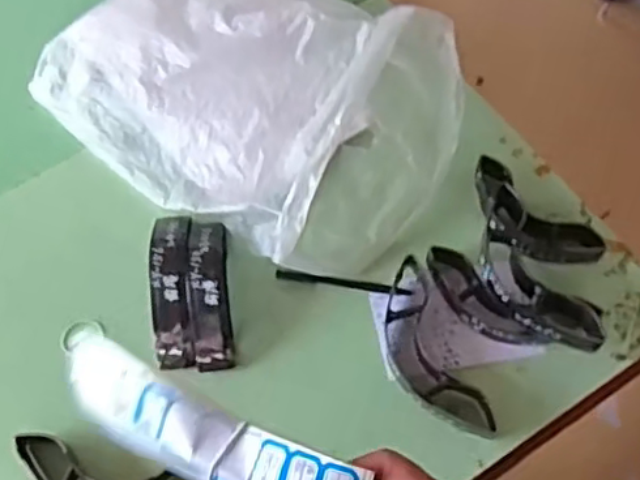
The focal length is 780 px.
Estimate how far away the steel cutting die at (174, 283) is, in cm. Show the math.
Opposite edges: (168, 216), (173, 370)
Real span ~ 15.6 cm
Apparent span = sqrt((173 - 168)**2 + (370 - 216)**2) = 154 px
Distance from the camera = focal length * real span / apparent span = 780 * 15.6 / 154 = 79.0 cm
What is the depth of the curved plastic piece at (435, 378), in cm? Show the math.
Opposite edges: (404, 259), (491, 437)
Real span ~ 19.3 cm
Apparent span = sqrt((491 - 404)**2 + (437 - 259)**2) = 198 px
Distance from the camera = focal length * real span / apparent span = 780 * 19.3 / 198 = 76.0 cm
